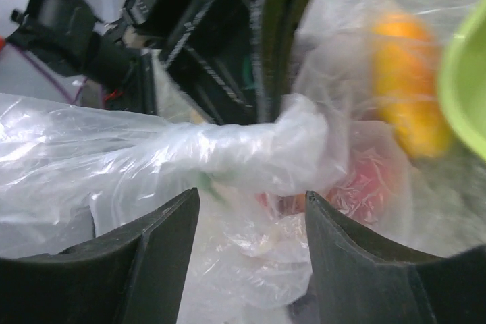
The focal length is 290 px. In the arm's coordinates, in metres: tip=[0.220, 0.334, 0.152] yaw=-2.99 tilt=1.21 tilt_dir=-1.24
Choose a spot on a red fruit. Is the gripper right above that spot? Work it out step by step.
Red fruit: pixel (368, 182)
Spot straight below the gripper: (320, 221)
Error right in the image ≈ 0.049 m
Error up in the image ≈ 0.025 m
Image right, in the arm's axes = (cos(yaw), sin(yaw)) = (cos(-2.99), sin(-2.99)) = (-0.989, -0.151)
Image up, in the arm's axes = (-sin(yaw), cos(yaw)) = (0.151, -0.989)
Move = error right × image right + error up × image up = 0.049 × (-0.989, -0.151) + 0.025 × (0.151, -0.989) = (-0.045, -0.032) m
New position = tip + move = (0.220, 0.334) + (-0.045, -0.032) = (0.175, 0.302) m
Distance to move = √((-0.045)² + (-0.032)²) = 0.055 m
Lined up (within 0.02 m)? 0.055 ≥ 0.02, so no
